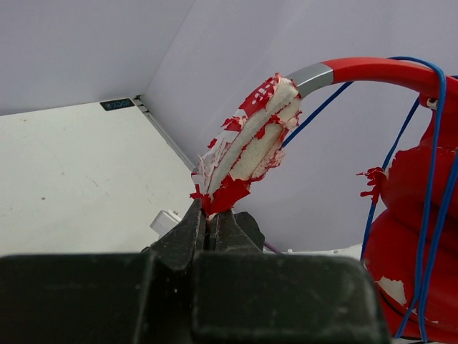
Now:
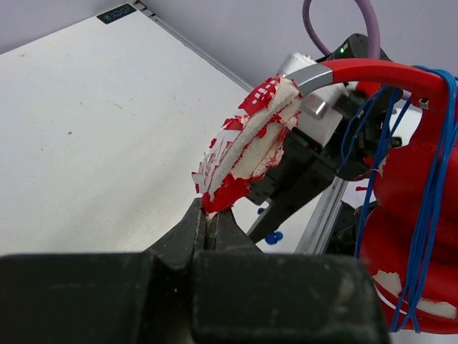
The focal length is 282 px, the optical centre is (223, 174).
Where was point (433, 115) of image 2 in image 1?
moved
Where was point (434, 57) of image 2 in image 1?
[355, 206]
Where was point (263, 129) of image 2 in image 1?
moved
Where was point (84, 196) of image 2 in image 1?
hidden
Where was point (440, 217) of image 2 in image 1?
moved
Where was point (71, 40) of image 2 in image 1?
[72, 117]
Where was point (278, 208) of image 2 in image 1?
moved
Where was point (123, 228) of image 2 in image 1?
hidden
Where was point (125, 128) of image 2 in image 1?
[95, 204]
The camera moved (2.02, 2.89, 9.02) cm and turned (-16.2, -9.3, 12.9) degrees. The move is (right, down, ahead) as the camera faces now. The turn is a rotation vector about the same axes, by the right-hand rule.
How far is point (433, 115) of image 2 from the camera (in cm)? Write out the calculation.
Match in image 1: it moved, so can't triangulate
Depth by eye ≈ 12.6 cm
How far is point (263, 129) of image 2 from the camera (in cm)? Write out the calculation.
Match in image 1: it moved, so can't triangulate
Depth by eye ≈ 11.1 cm
